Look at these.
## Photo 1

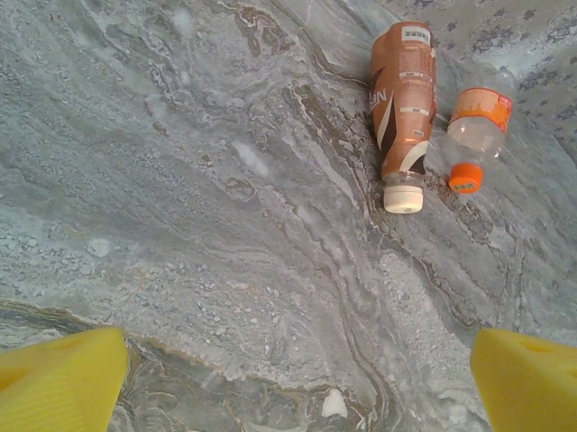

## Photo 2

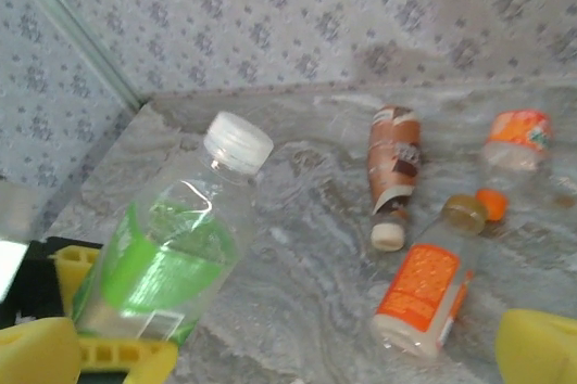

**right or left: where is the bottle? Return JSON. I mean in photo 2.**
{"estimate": "left"}

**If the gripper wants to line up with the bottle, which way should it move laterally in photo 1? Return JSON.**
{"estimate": "right"}

